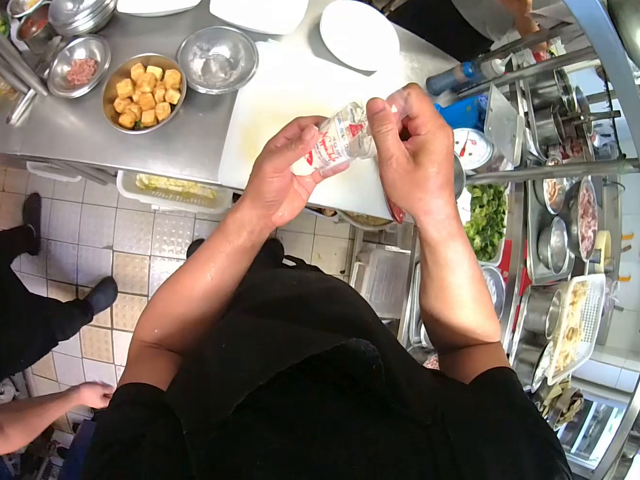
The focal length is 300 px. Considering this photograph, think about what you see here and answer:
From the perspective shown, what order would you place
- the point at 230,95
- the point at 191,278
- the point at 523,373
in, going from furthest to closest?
the point at 523,373 > the point at 230,95 > the point at 191,278

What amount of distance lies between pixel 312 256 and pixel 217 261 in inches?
48.21

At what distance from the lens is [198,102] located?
0.54 meters

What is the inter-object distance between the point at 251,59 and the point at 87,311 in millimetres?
1264

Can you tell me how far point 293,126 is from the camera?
338mm

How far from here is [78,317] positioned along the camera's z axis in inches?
38.00

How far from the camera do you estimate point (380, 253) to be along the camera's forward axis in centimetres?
132.5

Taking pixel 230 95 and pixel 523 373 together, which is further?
pixel 523 373

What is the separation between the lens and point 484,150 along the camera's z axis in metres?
0.67

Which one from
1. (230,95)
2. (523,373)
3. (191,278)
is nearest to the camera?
(191,278)

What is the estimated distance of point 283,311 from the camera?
0.31m

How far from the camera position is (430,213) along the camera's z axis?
0.27 m

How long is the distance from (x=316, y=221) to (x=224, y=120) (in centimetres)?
105.1

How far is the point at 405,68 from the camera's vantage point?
0.72 meters

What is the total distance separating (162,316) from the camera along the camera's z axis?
1.064 ft

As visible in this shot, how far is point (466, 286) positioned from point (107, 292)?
1448 millimetres

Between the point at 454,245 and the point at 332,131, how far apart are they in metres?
0.17

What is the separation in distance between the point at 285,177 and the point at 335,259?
1.27 metres

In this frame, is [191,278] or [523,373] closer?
[191,278]

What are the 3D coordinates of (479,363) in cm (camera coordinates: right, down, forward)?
(19.6, 15.4, 30.4)

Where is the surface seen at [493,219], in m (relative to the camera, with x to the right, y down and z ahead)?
(0.697, -0.078, 1.040)

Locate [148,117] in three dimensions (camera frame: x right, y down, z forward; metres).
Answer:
(-0.325, -0.229, 0.456)
